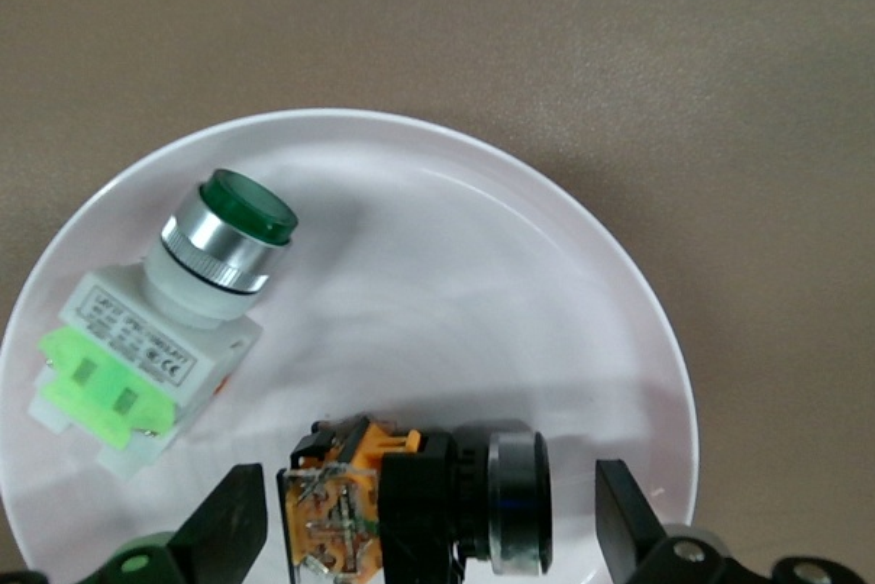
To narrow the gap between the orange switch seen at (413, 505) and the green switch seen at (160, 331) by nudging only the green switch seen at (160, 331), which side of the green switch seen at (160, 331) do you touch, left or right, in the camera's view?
left
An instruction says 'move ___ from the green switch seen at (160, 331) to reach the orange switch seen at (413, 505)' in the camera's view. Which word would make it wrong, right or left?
left
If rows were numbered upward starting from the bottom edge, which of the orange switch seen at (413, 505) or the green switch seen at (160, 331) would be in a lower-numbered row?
the orange switch
